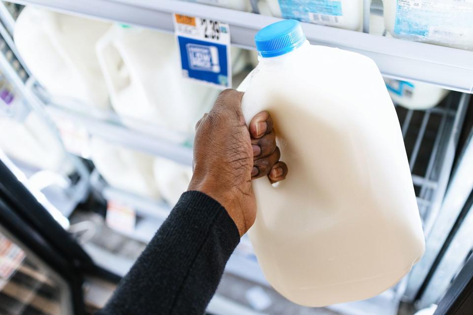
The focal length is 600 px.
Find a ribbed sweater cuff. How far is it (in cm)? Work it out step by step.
Pixel: (211, 215)
Edges: (184, 192), (239, 241)
Span in pixels = √((239 - 184)² + (241 - 192)²) = 74 px
Physical span ≈ 6.6 cm
Distance = focal length × physical span / span in pixels = 600 × 6.6 / 74 = 53.5 cm
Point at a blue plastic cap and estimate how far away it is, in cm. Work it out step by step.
Pixel: (279, 38)
Edges: (256, 47), (302, 30)
Span in pixels = √((302 - 256)² + (47 - 30)²) = 49 px
Physical span ≈ 4.2 cm
Distance = focal length × physical span / span in pixels = 600 × 4.2 / 49 = 51.4 cm
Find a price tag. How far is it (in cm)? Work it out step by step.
Pixel: (204, 49)
Edges: (185, 15), (223, 88)
Span in pixels = √((223 - 185)² + (88 - 15)²) = 82 px
Physical span ≈ 9.2 cm
Distance = focal length × physical span / span in pixels = 600 × 9.2 / 82 = 67.3 cm
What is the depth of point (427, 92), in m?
0.711
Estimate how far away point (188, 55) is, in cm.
70.1
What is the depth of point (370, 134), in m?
0.529
